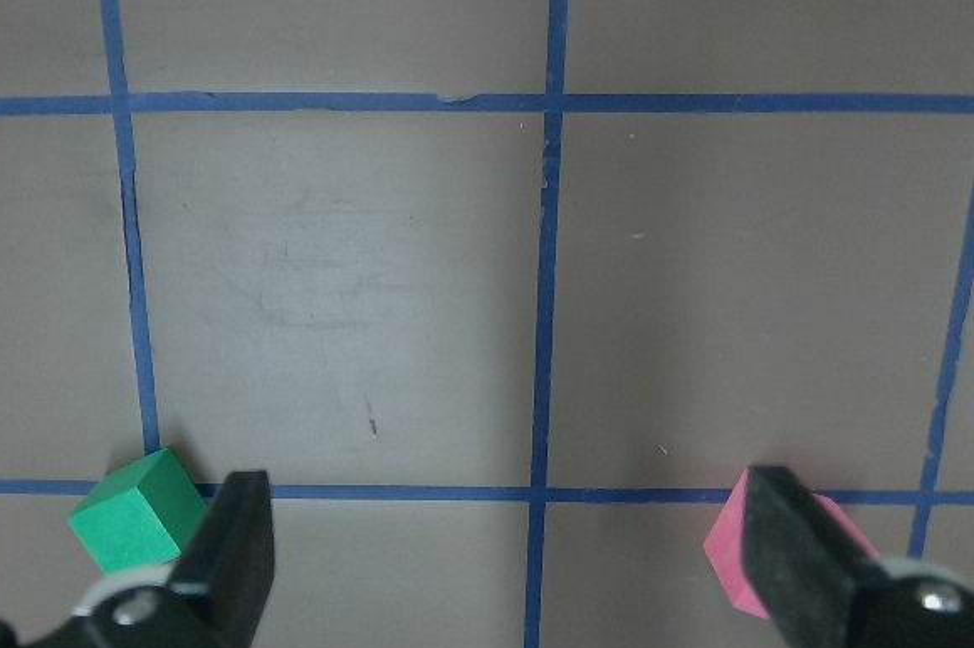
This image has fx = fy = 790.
Q: How deep is the green cube at 143,512 relative to the fingertips, in the gripper's pointing direction?
A: 51.5 cm B: 35.9 cm C: 25.0 cm
A: C
Q: Wrist camera view: which way, up or down, to aim the gripper at the green cube at 143,512?
A: up B: down
A: B
Q: On which side, left or right, of the fingers is the green cube at 143,512?
A: right B: left
A: B
